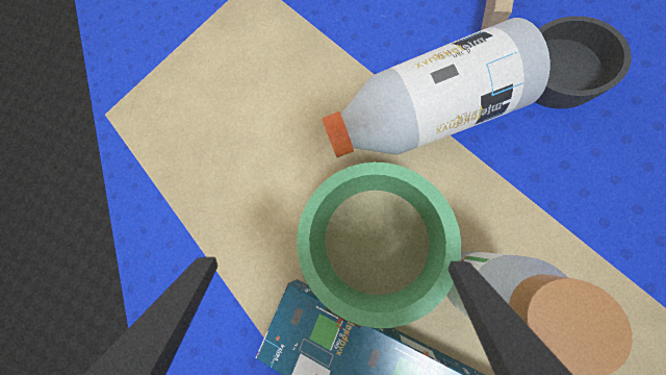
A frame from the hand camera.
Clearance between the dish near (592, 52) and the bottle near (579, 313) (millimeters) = 118
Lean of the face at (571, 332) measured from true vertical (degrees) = 90
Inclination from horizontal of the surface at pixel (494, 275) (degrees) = 66
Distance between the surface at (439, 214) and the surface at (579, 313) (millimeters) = 66
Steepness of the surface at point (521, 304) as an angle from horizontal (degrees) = 90
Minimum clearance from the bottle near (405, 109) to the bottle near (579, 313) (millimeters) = 76
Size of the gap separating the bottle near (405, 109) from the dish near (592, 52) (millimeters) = 15
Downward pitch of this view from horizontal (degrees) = 75
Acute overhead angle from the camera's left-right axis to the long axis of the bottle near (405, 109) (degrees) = 19
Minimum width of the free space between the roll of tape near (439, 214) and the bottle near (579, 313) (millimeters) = 5
